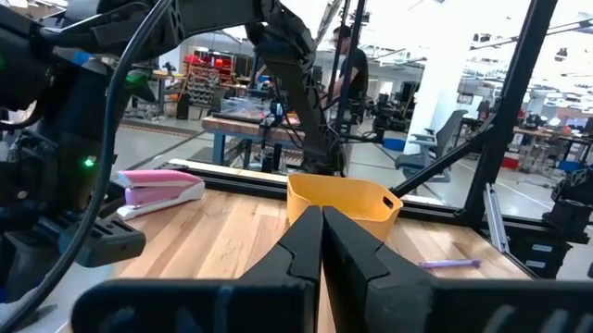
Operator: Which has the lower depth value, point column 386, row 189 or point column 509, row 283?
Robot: point column 509, row 283
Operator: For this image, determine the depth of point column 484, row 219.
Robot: 68.3 cm
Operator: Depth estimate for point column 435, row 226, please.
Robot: 67.6 cm
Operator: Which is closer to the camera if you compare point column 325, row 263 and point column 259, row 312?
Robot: point column 259, row 312
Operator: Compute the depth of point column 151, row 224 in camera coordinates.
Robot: 49.2 cm
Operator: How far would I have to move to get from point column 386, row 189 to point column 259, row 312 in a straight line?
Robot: 61.5 cm
